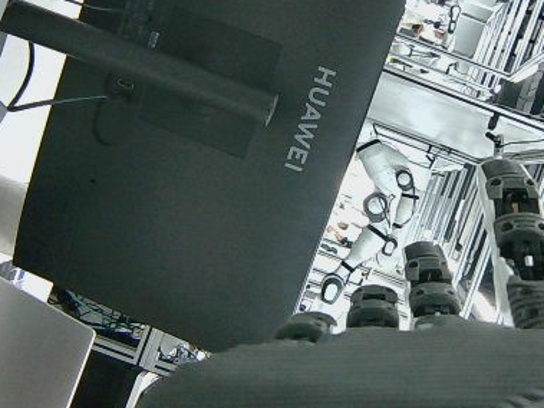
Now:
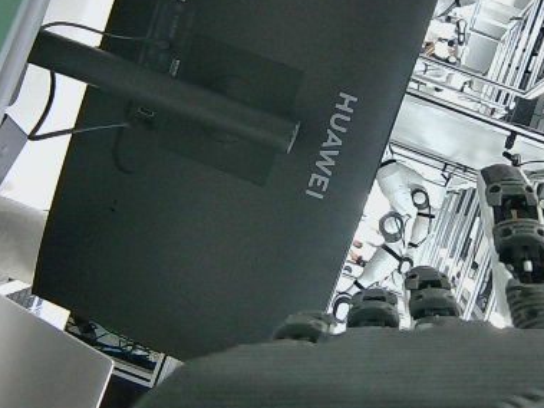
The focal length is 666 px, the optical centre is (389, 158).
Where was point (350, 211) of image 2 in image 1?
[328, 185]
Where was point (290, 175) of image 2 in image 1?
[269, 148]
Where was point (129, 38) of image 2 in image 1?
[108, 9]
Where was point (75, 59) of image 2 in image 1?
[52, 29]
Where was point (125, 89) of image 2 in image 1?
[103, 61]
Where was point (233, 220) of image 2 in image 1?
[212, 193]
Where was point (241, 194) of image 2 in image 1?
[220, 167]
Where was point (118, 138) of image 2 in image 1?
[97, 111]
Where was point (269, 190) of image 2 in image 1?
[247, 163]
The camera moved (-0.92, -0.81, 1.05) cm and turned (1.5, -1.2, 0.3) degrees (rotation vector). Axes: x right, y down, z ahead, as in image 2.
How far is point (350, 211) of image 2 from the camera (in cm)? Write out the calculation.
Same point in image 1: (328, 185)
Lens distortion: small
Corrected for the turn = (328, 185) rotated by (-1.5, 1.2, -0.3) degrees = (342, 203)
Parallax in x = 342 - 350 = -8 px, too small to triangulate
Depth by eye: about 64.8 cm
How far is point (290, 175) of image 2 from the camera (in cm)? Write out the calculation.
Same point in image 1: (269, 148)
Lens distortion: small
Corrected for the turn = (269, 148) rotated by (-1.5, 1.2, -0.3) degrees = (283, 166)
Parallax in y = 166 - 175 = -9 px, too small to triangulate
Depth by eye: about 65.3 cm
